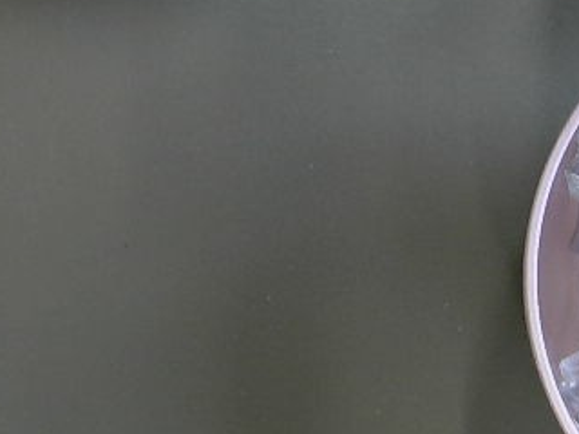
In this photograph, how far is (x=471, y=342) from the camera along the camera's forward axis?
350mm

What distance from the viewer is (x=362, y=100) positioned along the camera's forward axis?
0.366 m

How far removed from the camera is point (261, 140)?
0.367m

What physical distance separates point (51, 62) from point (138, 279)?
105 millimetres

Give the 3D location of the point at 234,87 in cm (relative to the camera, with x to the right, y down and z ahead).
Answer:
(-2.4, -5.6, 37.0)

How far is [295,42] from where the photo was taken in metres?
0.371

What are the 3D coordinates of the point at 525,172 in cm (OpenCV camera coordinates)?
(10.1, -1.9, 35.7)

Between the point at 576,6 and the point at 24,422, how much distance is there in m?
0.298

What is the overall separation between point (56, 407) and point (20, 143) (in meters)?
0.117

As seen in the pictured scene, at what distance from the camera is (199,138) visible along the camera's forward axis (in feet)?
1.209

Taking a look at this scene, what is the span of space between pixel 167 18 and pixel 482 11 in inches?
5.43

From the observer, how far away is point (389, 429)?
34.8 centimetres

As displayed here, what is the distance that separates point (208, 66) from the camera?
1.221 feet

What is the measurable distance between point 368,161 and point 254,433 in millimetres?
126

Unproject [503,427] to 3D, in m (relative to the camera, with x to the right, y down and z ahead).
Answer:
(0.090, 0.088, 0.345)

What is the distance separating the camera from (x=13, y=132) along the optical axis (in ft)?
1.228

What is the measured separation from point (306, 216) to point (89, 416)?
127mm

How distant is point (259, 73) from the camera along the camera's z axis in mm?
370
